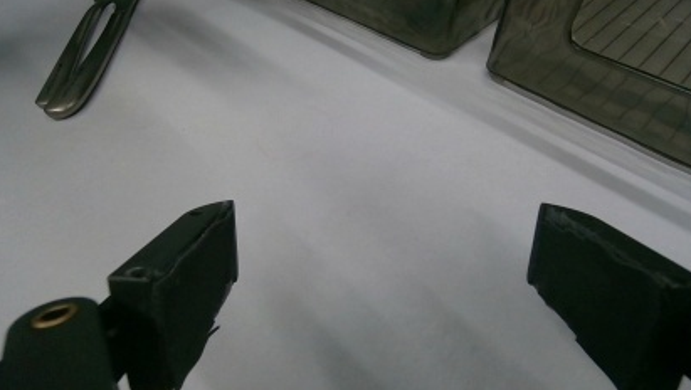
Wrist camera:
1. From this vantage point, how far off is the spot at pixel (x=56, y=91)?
21.2 centimeters
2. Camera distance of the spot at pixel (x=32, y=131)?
19.8 centimeters
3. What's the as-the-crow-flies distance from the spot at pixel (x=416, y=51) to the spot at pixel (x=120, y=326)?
20.8 centimeters
